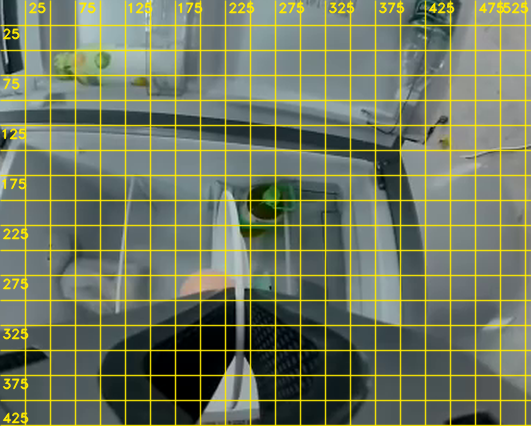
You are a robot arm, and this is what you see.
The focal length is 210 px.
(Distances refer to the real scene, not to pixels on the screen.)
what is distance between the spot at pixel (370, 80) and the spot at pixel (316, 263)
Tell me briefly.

About 40.2 cm, straight-line.

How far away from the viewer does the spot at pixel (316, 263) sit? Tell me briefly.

51.6 cm, roughly.

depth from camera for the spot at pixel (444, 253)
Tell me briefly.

Somewhere near 37.8 cm.

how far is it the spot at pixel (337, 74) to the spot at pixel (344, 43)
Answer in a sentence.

It comes to 4.8 cm.

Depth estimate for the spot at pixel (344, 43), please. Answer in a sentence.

The spot at pixel (344, 43) sits about 24.9 cm away.

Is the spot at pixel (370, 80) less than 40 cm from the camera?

Yes

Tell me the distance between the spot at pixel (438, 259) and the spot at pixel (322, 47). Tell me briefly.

Approximately 43.3 cm.

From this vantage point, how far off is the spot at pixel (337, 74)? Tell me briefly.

Roughly 27.9 cm from the viewpoint.

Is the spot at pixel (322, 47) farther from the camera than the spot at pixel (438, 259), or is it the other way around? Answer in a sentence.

The spot at pixel (438, 259), it's more distant.

